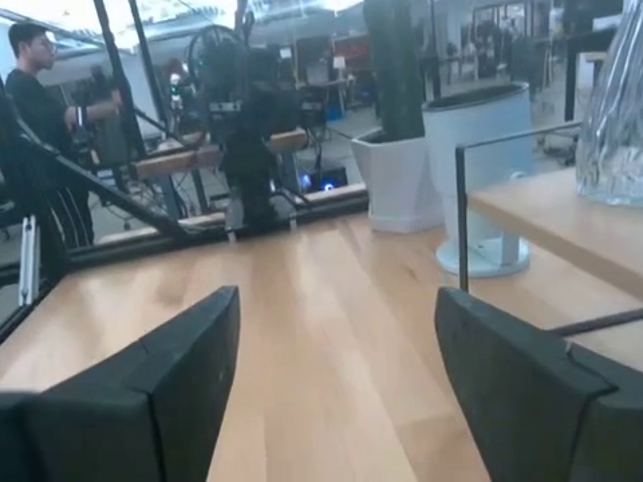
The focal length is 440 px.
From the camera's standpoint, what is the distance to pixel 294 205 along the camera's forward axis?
789 mm

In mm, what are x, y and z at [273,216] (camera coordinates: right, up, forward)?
(-84, 44, 754)

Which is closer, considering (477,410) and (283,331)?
(477,410)

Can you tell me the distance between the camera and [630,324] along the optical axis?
0.386 m

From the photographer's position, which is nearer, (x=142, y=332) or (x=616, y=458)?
(x=616, y=458)

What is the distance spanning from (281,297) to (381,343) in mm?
158

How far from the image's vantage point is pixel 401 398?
0.340 meters

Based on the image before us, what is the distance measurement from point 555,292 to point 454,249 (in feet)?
0.417

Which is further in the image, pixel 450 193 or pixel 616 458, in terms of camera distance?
pixel 450 193

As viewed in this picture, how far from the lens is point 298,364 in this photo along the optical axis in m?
0.397

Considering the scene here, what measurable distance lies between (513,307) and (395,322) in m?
0.115

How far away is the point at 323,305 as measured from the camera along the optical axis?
49.2 centimetres

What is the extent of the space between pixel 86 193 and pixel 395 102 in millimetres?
530

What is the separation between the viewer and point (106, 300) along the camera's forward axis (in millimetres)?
593

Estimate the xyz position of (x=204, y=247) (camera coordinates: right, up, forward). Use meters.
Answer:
(-0.207, -0.010, 0.749)

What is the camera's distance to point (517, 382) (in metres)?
0.073

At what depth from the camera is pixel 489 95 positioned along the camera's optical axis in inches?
19.64
